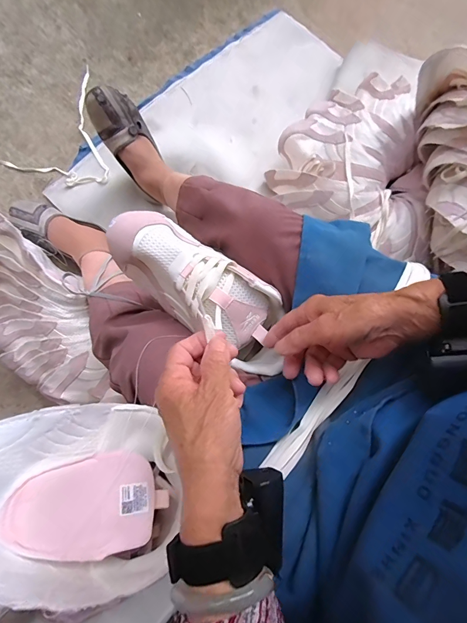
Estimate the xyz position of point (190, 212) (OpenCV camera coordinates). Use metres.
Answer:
(-0.069, -0.160, 0.573)

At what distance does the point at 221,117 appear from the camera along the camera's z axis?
0.84 metres

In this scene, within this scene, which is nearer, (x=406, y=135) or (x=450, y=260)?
(x=450, y=260)

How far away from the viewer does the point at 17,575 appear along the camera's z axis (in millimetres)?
261

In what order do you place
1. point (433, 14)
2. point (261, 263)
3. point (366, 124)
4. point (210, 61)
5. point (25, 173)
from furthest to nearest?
point (433, 14), point (210, 61), point (25, 173), point (366, 124), point (261, 263)

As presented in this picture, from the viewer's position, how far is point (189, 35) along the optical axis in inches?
35.30

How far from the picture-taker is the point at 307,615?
292 millimetres

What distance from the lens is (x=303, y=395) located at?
1.190 feet

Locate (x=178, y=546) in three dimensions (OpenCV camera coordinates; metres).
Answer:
(-0.035, 0.148, 0.224)

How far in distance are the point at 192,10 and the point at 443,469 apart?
113.9cm

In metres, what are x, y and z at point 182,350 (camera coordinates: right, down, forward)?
(-0.042, 0.032, 0.291)

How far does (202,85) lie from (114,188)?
34.6 centimetres

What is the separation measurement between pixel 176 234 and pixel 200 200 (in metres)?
0.17

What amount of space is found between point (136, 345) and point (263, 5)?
1038 millimetres

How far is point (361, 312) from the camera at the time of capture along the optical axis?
0.30 metres

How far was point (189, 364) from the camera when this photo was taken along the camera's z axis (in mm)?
288

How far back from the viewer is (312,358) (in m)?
0.36

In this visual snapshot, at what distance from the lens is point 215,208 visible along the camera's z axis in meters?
0.50

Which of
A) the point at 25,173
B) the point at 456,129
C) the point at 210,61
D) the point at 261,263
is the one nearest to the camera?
the point at 261,263

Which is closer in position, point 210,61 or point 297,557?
point 297,557

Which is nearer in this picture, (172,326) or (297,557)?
(297,557)

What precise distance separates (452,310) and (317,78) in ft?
2.72

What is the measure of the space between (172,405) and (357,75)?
3.077 ft
